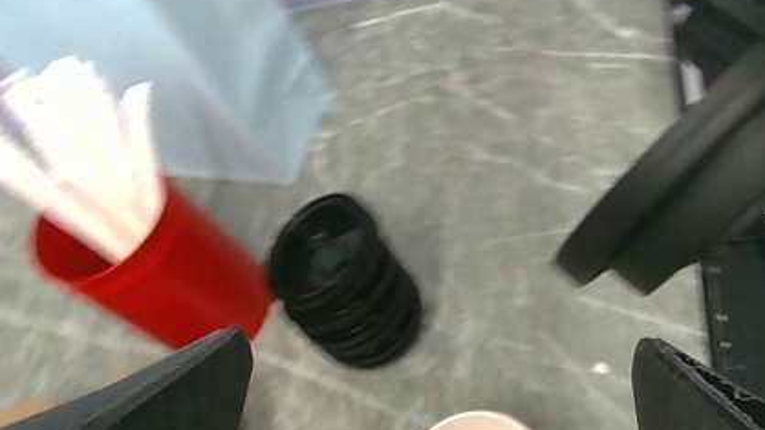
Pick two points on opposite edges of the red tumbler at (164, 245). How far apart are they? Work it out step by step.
Real size ≈ 9.7 cm
Opposite edges: (122, 319), (190, 202)
Apparent size = sqrt((190 - 122)^2 + (319 - 202)^2) = 135 px
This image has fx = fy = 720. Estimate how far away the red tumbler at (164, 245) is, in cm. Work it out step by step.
Depth = focal length * real size / apparent size = 720 * 9.7 / 135 = 51.7 cm
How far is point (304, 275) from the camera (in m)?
0.506
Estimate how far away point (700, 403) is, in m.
0.109
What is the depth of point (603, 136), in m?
0.597
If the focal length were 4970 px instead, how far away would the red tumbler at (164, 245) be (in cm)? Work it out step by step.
Depth = focal length * real size / apparent size = 4970 * 9.7 / 135 = 357.1 cm
